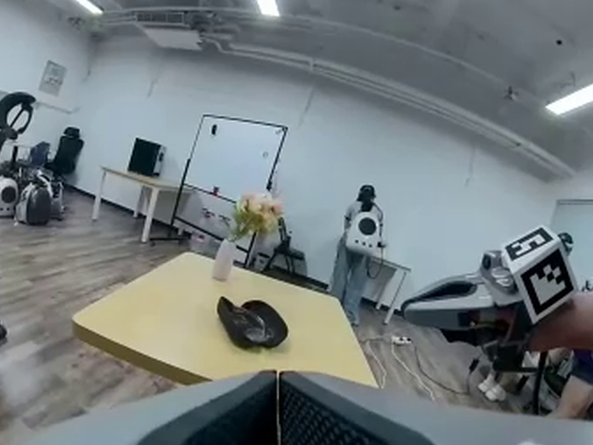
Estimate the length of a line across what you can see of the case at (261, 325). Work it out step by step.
Actual size ≈ 14.2 cm
Edge pixels: (221, 321), (286, 328)
Size in the image = √((286 − 221)² + (328 − 321)²) = 65 px
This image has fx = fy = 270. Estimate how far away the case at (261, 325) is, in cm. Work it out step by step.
Depth = focal length × actual size / size in the image = 270 × 14.2 / 65 = 59.0 cm
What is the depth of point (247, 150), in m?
2.802
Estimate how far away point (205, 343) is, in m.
0.497
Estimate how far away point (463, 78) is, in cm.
294.0
